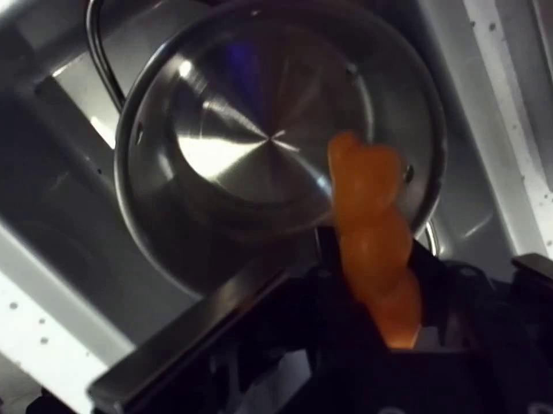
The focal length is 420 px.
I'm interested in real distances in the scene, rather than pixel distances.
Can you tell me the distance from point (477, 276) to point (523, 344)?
0.117 feet

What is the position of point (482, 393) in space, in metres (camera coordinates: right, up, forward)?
(0.038, -0.035, 0.076)

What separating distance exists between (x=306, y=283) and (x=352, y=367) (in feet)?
0.13

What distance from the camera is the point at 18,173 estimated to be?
170 millimetres

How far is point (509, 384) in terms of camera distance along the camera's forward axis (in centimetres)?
7.3

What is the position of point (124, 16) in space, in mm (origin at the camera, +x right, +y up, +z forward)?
(-67, 85, 191)

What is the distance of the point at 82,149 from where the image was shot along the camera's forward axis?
8.23 inches

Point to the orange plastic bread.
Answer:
[371, 230]

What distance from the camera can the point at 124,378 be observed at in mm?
82

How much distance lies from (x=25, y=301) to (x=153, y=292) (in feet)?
0.17

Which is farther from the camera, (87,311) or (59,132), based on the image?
(59,132)

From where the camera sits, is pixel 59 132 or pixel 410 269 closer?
pixel 410 269

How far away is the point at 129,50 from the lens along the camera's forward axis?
7.80 inches

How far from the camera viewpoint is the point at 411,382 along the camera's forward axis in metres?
0.08

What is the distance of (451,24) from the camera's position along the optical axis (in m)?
0.16

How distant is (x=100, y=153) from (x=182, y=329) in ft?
0.47

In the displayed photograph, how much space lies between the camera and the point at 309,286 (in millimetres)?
117
